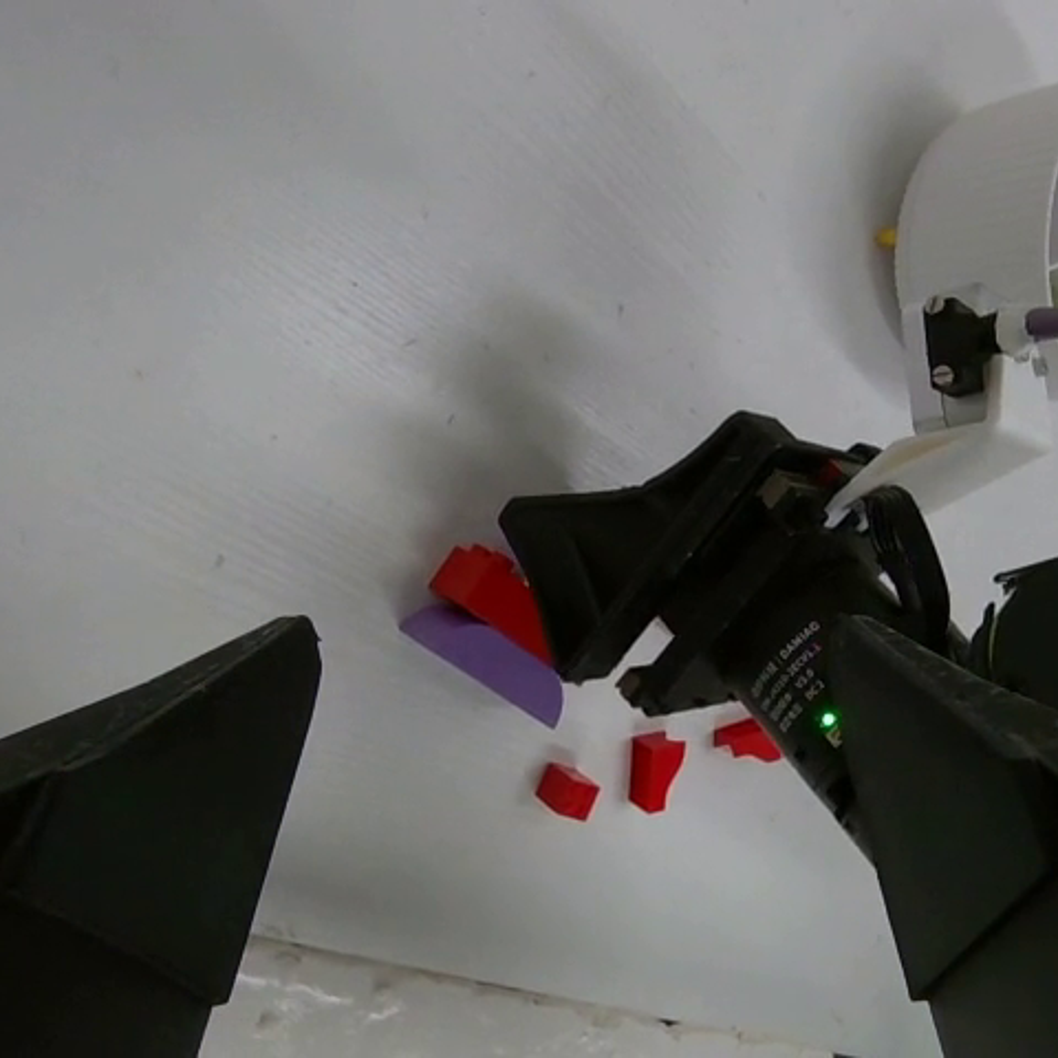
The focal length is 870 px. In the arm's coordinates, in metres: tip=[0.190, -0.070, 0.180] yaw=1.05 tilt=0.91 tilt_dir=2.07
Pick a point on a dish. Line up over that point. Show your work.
Dish: pixel (1026, 179)
Spot straight below the gripper: (299, 525)
Error right in the image ≈ 0.281 m
Error up in the image ≈ 0.133 m
Image right, in the arm's axes = (cos(yaw), sin(yaw)) = (cos(1.05), sin(1.05)) = (0.498, 0.867)
Image up, in the arm's axes = (-sin(yaw), cos(yaw)) = (-0.867, 0.498)
Move = error right × image right + error up × image up = 0.281 × (0.498, 0.867) + 0.133 × (-0.867, 0.498) = (0.025, 0.310) m
Goal = tip + move = (0.190, -0.070) + (0.025, 0.310) = (0.215, 0.240) m
Length of the move = √(0.025² + 0.310²) = 0.311 m
Lined up before the move (within 0.02 m)? 0.311 ≥ 0.02, so no
